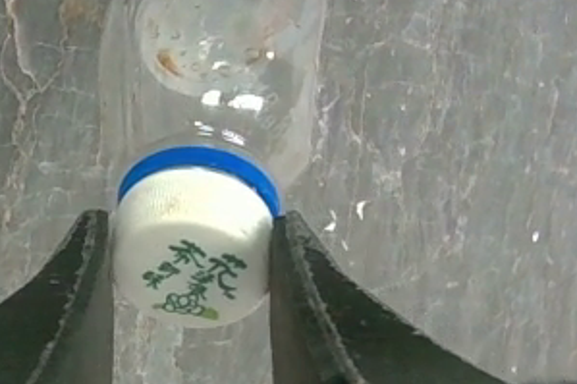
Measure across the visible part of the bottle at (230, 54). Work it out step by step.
True size ≈ 4.8 cm
Edge pixels: (103, 42), (316, 63)
Size in the image = √((316 - 103)² + (63 - 42)²) = 214 px
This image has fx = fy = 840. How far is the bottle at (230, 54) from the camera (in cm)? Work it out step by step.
Depth = focal length · true size / size in the image = 840 · 4.8 / 214 = 18.8 cm
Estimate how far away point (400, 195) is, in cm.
49.1
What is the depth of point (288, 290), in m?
0.11
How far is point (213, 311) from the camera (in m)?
0.15
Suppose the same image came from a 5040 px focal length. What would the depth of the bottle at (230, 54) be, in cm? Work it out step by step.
Depth = focal length · true size / size in the image = 5040 · 4.8 / 214 = 113.0 cm
